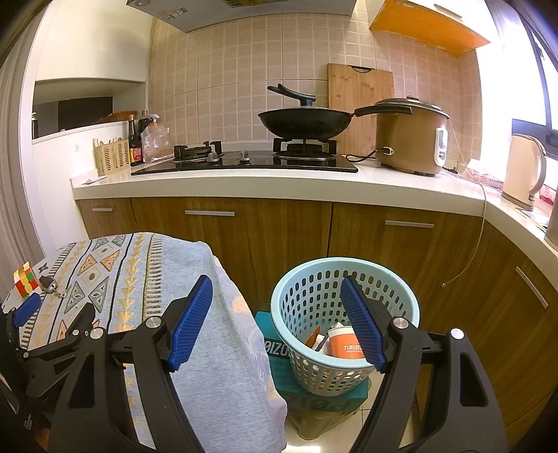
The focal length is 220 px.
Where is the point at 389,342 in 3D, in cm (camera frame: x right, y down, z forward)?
(4.1, 4.3, 6.4)

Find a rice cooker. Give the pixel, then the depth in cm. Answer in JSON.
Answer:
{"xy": [412, 136], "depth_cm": 50.4}

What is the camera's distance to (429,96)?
0.714 m

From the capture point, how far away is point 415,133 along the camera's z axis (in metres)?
0.492

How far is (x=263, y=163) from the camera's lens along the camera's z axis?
54.6cm

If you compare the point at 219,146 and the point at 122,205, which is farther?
the point at 219,146

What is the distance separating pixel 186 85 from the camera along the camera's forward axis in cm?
88.3

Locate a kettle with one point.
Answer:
[523,171]

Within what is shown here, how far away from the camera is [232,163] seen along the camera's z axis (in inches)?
22.73

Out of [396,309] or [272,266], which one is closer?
[396,309]

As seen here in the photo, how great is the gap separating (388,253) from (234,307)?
1.355 ft

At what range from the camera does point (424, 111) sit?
44.7cm

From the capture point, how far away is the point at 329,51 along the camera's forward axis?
2.389ft

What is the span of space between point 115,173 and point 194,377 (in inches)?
36.94

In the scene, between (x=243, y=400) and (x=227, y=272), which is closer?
(x=243, y=400)

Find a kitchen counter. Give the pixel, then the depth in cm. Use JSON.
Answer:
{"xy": [244, 178], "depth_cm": 45.8}

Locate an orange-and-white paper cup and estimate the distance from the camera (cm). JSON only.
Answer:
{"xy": [345, 345], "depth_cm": 37.1}

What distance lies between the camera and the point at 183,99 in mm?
920

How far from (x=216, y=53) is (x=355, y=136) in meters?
0.816

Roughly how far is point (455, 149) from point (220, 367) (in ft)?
4.170

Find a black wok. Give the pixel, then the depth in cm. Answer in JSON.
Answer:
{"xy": [303, 122], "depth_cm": 55.6}

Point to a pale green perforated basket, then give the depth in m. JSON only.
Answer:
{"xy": [314, 300], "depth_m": 0.478}

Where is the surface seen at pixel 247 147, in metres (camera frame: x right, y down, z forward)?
(-0.151, -0.389, 0.997)
